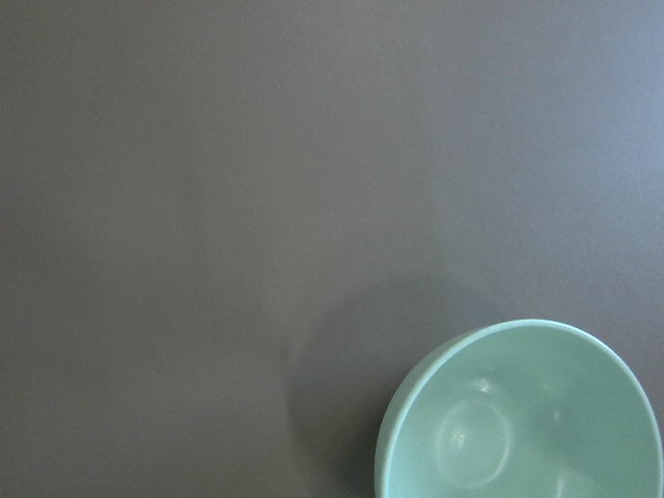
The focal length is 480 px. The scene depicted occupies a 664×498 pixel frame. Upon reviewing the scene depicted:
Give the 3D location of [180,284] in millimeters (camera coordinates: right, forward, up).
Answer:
(-69, 219, -15)

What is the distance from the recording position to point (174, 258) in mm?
219

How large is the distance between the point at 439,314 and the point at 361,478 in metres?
0.088

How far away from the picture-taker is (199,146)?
0.224 m

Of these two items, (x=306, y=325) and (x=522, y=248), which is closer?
(x=306, y=325)

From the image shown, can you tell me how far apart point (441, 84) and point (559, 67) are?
0.076m

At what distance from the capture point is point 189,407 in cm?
21.6

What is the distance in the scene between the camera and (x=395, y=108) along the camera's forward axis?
0.249m

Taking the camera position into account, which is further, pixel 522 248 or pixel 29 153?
pixel 522 248

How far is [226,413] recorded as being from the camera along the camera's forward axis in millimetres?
220

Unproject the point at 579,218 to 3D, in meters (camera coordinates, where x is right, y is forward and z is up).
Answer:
(0.139, 0.271, 0.019)

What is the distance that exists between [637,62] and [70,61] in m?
0.309

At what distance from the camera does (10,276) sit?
203mm

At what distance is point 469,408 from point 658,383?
12.7cm

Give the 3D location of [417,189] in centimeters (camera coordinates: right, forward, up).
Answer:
(4.4, 24.9, 3.2)

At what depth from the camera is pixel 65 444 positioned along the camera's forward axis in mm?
204

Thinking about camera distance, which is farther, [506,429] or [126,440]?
[506,429]

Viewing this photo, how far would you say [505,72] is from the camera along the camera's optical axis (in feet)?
0.870

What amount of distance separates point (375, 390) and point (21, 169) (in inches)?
7.40

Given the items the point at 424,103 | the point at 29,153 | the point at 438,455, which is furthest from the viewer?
the point at 424,103

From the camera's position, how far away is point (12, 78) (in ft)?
0.678

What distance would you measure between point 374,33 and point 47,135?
0.163 m

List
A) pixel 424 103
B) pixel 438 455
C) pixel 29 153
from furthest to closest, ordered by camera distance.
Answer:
pixel 424 103
pixel 438 455
pixel 29 153
